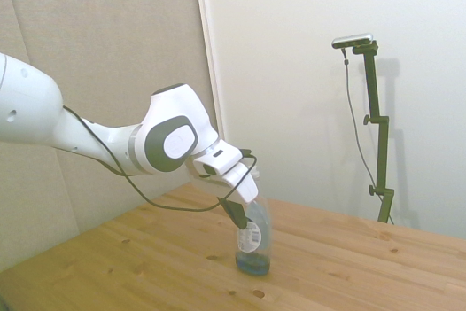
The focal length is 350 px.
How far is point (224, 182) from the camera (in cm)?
68.1
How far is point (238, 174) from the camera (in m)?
0.649
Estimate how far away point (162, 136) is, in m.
0.574
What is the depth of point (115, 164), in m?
0.638
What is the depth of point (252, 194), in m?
0.663
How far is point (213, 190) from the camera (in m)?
0.739
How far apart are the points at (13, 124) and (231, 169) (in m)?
0.352
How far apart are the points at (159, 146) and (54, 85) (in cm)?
17.6
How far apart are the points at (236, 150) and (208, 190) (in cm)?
14.5
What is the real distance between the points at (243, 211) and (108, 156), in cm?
30.1
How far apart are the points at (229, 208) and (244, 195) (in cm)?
12.0
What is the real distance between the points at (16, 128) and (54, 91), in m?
0.067
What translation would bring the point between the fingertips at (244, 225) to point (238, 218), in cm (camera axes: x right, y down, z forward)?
-1.2, -2.2, -3.0
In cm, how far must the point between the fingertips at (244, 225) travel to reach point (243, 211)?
4.4
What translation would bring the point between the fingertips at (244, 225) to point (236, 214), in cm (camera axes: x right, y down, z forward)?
-1.5, -3.1, -3.6
